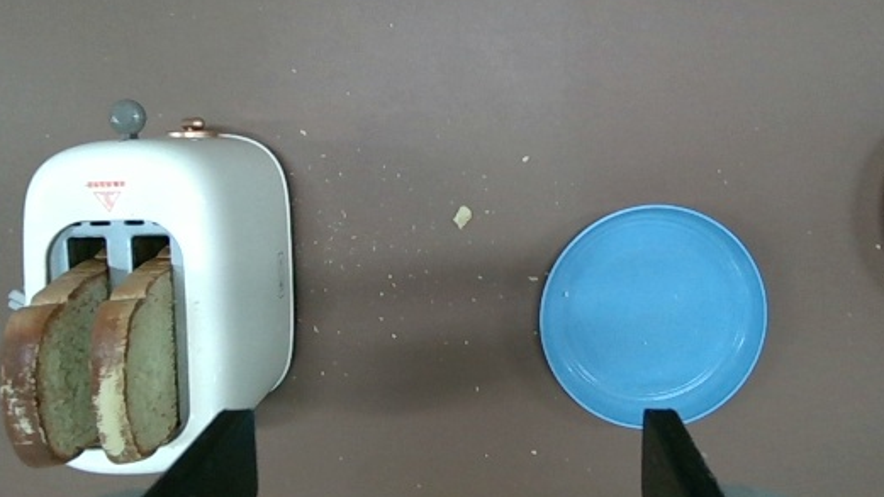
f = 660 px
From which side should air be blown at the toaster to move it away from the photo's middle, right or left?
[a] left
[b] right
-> b
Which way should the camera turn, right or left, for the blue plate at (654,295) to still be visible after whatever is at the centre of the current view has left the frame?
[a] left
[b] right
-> b
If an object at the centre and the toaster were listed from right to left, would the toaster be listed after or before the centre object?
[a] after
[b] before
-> a
